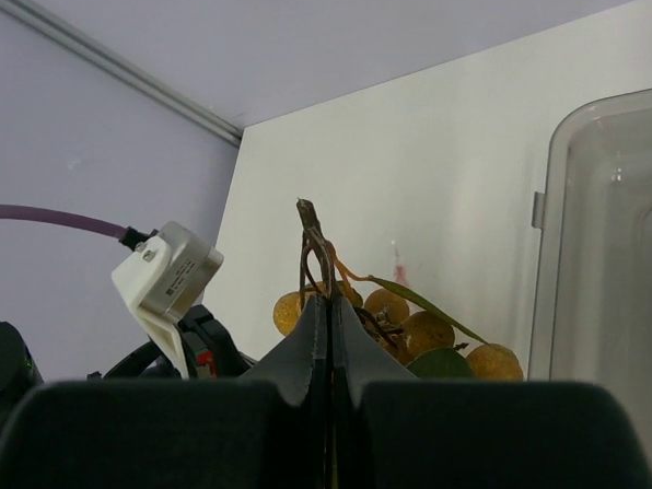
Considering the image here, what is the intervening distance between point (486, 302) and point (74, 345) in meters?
0.644

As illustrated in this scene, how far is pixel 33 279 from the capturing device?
0.664 m

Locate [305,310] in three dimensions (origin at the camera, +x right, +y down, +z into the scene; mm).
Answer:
(-6, 20, 129)

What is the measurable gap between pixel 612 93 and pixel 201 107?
2.294 feet

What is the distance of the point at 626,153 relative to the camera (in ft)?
1.335

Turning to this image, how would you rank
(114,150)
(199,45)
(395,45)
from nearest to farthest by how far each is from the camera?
(395,45) → (199,45) → (114,150)

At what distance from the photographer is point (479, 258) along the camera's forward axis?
49.6 centimetres

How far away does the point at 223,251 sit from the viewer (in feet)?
2.754

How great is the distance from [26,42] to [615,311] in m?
0.865

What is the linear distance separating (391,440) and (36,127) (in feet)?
2.658

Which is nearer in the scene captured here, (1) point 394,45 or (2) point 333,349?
(2) point 333,349

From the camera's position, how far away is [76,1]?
625 millimetres

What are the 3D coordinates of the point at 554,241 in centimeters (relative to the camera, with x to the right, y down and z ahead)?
(19.8, -0.3, 36.5)

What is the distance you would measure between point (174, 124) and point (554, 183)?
2.330ft

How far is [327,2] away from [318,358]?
1.865 feet

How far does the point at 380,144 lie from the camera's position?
0.653 meters

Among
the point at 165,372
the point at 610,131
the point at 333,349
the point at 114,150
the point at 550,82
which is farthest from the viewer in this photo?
the point at 114,150

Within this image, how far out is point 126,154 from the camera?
776 millimetres

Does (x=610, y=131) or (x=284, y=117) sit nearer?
(x=610, y=131)

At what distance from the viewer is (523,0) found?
49.5 centimetres

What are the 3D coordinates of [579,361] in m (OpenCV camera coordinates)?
(0.242, 0.112, 0.400)

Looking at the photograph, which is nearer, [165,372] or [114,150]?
[165,372]

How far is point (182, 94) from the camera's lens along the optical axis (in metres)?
0.829
